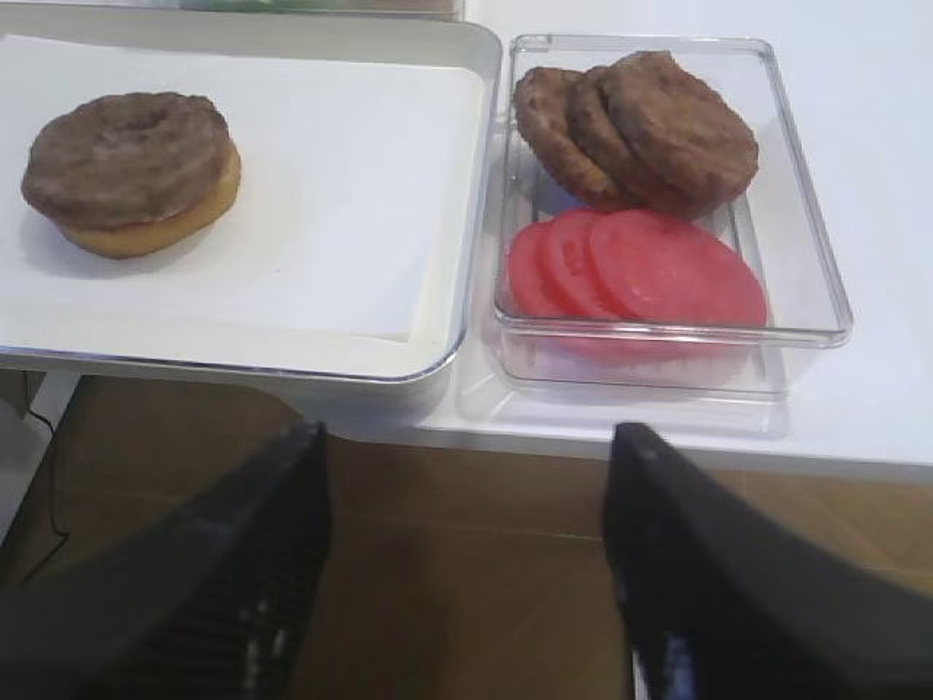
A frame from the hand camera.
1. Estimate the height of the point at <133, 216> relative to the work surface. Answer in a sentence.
It's 3.3 cm up.
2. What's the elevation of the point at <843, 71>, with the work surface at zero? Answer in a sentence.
It's 0.0 cm up.
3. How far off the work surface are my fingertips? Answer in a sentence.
The drop is 15.1 cm.
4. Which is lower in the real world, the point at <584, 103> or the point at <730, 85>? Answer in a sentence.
The point at <730, 85> is lower.
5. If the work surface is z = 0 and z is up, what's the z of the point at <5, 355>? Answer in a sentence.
Its height is 1.6 cm.
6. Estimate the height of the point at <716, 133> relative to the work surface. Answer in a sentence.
Its height is 3.8 cm.
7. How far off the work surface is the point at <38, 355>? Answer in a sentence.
It's 2.1 cm up.
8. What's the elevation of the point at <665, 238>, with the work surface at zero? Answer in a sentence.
It's 2.4 cm up.
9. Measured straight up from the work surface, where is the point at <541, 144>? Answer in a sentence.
It's 5.0 cm up.
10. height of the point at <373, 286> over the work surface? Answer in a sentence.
Its height is 0.0 cm.
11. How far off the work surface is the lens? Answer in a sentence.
The camera is at 26.5 cm.
